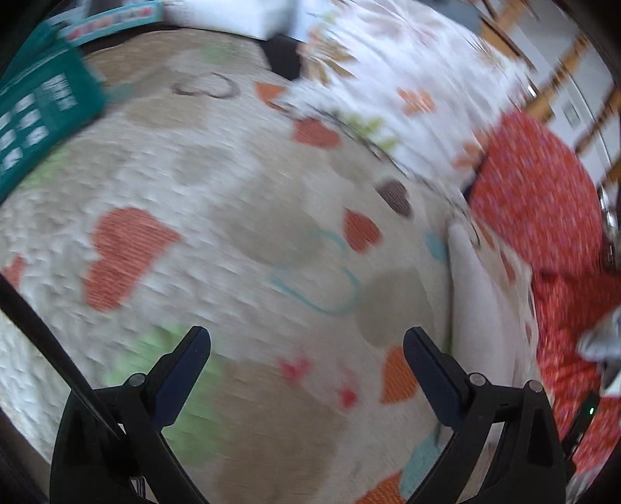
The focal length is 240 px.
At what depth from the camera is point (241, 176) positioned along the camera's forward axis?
0.235 m

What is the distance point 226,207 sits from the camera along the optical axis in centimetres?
21.0

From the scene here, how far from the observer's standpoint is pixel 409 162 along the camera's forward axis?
1.280ft

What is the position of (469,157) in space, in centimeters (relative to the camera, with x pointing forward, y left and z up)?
(36.3, -32.2, 20.3)

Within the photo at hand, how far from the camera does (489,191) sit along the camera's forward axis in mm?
475

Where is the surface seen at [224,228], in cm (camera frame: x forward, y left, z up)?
(20.1, 7.3, 2.8)

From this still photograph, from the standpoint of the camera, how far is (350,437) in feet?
0.506

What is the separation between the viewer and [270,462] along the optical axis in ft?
0.399

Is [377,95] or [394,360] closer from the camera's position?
[394,360]

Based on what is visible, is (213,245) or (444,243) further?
(444,243)

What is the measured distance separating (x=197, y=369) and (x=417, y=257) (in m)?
0.296

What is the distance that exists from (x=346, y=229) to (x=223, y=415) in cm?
22.7

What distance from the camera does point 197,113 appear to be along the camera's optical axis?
25.2 cm

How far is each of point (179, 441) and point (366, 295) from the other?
21.5cm

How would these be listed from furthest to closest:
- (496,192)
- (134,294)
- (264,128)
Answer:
(496,192), (264,128), (134,294)

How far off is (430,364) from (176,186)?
23.9 cm

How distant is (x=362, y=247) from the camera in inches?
10.74

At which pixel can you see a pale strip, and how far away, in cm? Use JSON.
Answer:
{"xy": [474, 295], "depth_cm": 24.7}
